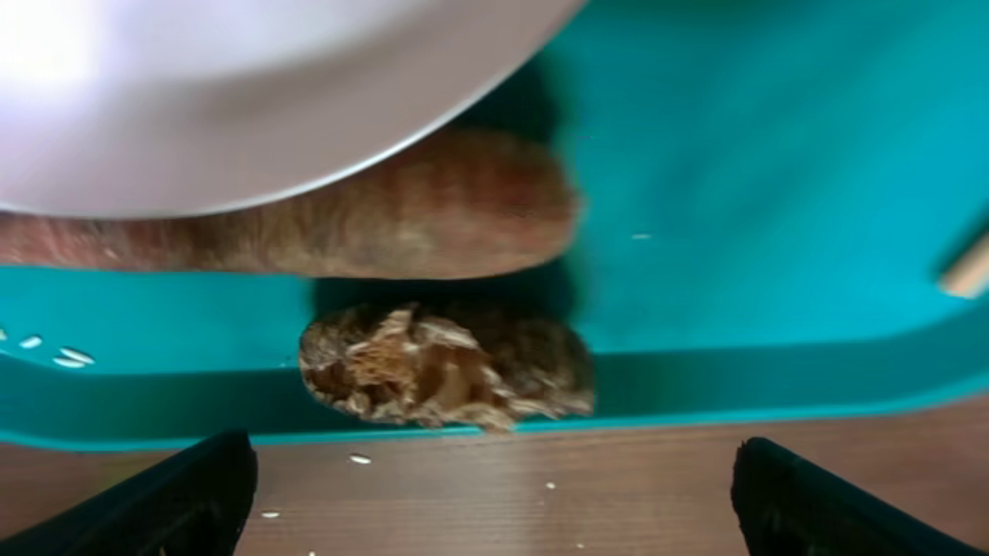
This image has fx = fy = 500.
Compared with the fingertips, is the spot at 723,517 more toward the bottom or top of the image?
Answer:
bottom
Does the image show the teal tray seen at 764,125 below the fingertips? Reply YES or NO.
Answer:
NO
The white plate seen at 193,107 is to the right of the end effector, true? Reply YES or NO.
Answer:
NO
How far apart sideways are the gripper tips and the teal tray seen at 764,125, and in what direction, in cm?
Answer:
5.4cm to the right
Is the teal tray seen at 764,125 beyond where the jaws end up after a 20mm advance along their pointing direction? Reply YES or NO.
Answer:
YES
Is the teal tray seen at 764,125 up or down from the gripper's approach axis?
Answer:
up
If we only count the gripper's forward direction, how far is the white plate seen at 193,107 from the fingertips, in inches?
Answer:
0.6in
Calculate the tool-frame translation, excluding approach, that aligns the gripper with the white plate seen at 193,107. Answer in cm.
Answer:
4.8cm to the left, 6.2cm up
